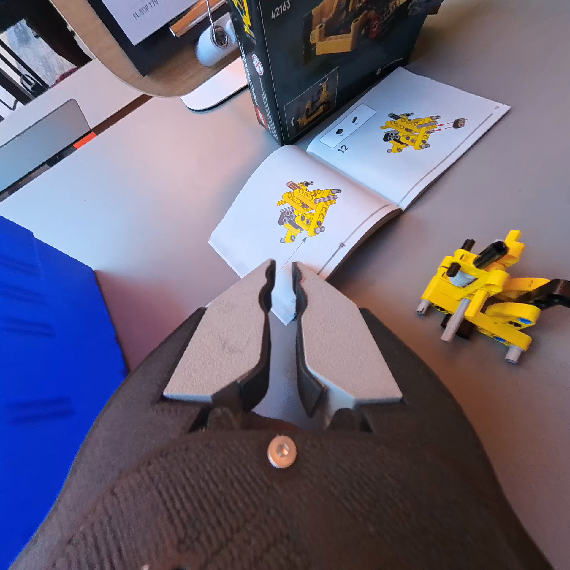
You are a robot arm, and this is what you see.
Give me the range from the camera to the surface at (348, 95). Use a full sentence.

Relative to the camera, the surface at (348, 95) sits at a depth of 214 millimeters.

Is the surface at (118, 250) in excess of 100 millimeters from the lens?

yes

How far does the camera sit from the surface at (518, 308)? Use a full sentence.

In camera coordinates, the surface at (518, 308) has a depth of 120 millimeters.

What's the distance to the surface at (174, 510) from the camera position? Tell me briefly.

The depth at the surface at (174, 510) is 42 millimeters.

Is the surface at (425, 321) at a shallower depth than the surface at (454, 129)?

yes

